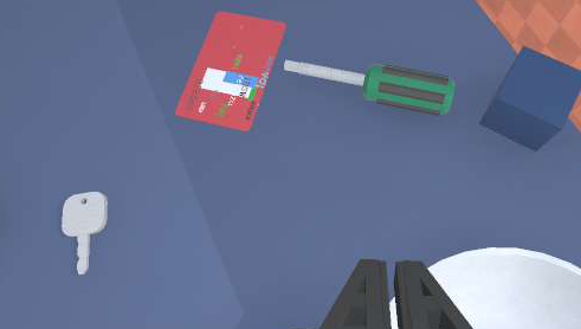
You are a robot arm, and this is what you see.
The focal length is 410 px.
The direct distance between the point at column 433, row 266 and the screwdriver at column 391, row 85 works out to 4.3 in.
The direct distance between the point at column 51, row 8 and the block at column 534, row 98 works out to 13.7 in.
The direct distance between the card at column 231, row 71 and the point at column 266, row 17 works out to 2.0 in.
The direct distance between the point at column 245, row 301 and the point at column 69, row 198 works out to 5.2 in.
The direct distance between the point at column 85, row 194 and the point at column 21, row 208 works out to 1.7 in.
